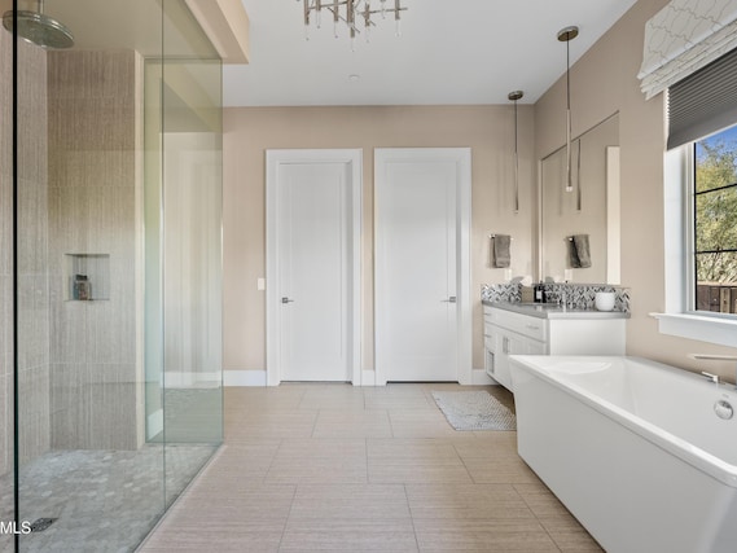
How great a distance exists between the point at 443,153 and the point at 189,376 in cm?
306

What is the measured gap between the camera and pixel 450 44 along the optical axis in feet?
9.37

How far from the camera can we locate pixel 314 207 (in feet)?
12.6

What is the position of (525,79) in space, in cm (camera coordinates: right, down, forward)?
(137, -173, 339)

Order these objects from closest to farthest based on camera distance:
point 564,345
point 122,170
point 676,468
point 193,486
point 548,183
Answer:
point 676,468, point 122,170, point 193,486, point 564,345, point 548,183

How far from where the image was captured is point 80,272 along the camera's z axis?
1.35 meters

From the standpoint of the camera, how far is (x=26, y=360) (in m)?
1.06

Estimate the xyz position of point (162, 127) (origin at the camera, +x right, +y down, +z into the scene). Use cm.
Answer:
(-100, -72, 180)

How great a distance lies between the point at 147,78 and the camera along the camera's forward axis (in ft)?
5.57

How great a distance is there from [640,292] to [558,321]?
1.66ft

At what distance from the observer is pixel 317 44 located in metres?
2.79

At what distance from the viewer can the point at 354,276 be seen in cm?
377

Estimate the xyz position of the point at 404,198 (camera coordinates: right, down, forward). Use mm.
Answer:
(362, -786, 3863)

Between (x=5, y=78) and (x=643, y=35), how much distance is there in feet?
11.8

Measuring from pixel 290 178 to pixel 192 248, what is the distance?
197 cm

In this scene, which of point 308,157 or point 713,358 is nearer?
point 713,358

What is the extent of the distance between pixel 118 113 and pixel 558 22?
2.80 meters

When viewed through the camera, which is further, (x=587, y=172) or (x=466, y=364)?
(x=466, y=364)

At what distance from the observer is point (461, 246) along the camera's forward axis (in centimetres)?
383

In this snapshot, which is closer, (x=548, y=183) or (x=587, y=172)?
(x=587, y=172)

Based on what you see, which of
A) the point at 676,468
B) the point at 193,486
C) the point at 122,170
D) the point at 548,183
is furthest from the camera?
the point at 548,183

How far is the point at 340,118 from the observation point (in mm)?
3802

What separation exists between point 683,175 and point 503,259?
1.68 metres
